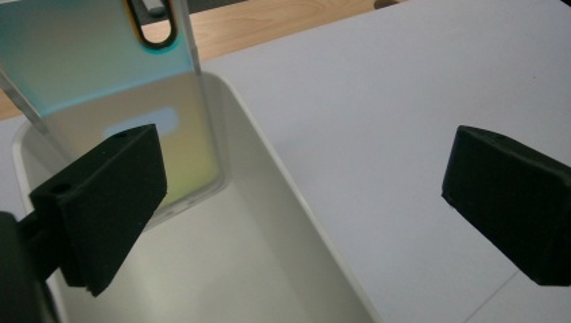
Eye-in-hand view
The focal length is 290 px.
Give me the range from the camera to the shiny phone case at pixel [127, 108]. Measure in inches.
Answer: Around 5.8 in
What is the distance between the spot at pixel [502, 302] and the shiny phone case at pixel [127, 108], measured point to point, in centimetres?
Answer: Around 27.8 cm
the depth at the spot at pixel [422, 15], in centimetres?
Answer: Around 37.4 cm
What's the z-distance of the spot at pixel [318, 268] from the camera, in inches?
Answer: Around 5.6 in
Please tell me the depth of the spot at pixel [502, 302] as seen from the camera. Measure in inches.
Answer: Around 8.3 in
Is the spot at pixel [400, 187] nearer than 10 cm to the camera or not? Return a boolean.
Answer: False
